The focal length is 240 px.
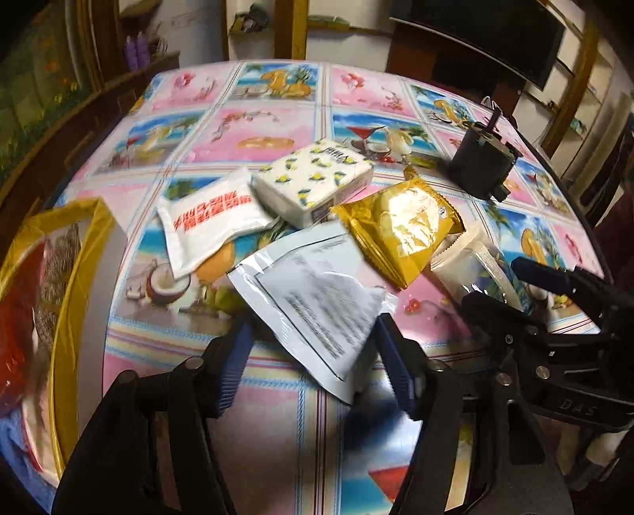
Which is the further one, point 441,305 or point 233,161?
point 233,161

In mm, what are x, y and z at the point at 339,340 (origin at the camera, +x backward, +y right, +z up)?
(-113, 12, -39)

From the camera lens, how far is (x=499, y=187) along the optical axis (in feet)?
0.586

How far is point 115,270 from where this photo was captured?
12.6 cm

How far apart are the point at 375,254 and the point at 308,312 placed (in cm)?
5.3

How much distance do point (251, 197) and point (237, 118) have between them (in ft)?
0.524

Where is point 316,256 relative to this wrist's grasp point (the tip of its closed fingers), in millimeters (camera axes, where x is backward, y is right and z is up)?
(-4, 1, 36)

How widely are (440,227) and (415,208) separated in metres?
0.021

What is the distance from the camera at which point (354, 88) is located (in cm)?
30.2

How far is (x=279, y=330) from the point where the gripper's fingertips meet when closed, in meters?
0.024

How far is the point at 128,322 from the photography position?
4.51 inches

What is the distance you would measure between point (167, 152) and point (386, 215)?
0.732 feet

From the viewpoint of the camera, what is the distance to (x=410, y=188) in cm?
14.4

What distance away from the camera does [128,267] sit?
5.27 inches

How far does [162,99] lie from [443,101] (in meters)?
0.484

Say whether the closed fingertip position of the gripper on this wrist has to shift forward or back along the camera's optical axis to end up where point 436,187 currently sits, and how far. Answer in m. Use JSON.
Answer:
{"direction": "forward", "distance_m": 0.066}

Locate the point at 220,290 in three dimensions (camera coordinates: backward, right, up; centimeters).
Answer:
(-13.2, -5.4, -1.8)

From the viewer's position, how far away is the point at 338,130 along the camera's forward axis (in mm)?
234

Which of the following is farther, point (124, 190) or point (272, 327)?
point (124, 190)

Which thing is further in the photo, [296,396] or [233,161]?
[233,161]

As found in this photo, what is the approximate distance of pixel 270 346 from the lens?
0.118m

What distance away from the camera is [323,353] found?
0.363 ft

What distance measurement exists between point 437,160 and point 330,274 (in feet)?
0.637

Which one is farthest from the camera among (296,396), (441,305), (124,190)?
(124,190)

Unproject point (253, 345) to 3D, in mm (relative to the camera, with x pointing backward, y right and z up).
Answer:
(-117, -31, -44)

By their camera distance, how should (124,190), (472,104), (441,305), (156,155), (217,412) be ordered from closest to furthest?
(217,412) < (441,305) < (124,190) < (156,155) < (472,104)

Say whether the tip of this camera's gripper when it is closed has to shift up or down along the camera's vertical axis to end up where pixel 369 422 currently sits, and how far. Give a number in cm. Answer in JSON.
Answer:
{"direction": "down", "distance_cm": 4.6}
